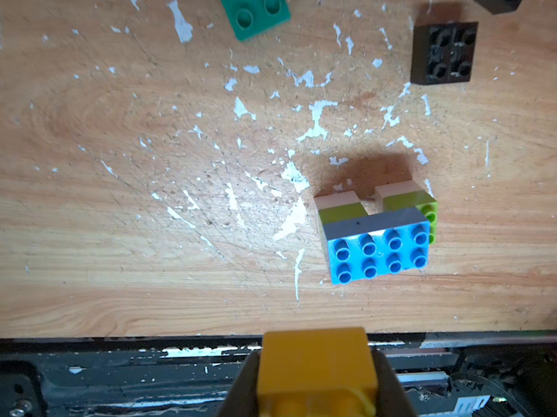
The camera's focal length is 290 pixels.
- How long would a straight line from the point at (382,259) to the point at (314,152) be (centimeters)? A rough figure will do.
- Roughly 8 cm in a straight line.
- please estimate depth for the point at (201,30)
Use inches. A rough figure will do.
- The camera is 7 in from the point at (201,30).
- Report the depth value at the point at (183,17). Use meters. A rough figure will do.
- Close to 0.17 m.
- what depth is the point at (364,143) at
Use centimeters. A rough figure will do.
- Its depth is about 20 cm.
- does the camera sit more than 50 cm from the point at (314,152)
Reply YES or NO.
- NO
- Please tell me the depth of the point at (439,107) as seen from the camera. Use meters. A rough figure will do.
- The depth is 0.20 m.
